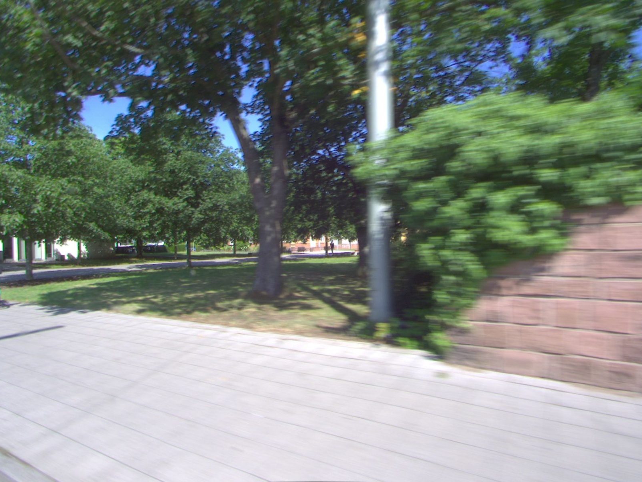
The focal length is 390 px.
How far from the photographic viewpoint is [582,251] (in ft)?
11.2

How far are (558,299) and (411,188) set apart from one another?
1605 millimetres

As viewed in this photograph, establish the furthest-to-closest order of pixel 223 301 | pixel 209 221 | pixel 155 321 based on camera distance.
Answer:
pixel 209 221 → pixel 223 301 → pixel 155 321

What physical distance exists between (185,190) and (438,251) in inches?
775

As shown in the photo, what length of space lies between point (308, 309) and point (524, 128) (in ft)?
16.8

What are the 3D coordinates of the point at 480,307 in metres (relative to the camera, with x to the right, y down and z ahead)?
(1.55, 0.62, 3.83)

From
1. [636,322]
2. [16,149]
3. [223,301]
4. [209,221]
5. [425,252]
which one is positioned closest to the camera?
[636,322]

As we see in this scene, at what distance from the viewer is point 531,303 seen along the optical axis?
11.8 ft

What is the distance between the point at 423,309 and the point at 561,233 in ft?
4.64

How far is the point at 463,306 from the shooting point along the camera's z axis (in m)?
3.94

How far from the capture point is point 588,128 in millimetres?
3174

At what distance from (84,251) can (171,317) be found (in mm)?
35571

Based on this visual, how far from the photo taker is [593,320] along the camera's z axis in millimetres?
3371

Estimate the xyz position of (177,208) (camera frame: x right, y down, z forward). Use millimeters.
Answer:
(-7717, -1666, 21056)

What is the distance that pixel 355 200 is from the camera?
14.4 ft

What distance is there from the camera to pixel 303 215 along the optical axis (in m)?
17.5

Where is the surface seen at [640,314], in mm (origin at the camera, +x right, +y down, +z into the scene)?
(2577, 573, 3214)

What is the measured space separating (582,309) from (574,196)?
94 cm

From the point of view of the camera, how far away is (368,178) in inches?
158

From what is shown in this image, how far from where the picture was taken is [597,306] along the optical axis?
335 cm

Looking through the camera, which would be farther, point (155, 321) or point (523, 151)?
point (155, 321)

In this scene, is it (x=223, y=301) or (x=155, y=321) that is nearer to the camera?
(x=155, y=321)

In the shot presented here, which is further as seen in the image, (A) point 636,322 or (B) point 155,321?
(B) point 155,321
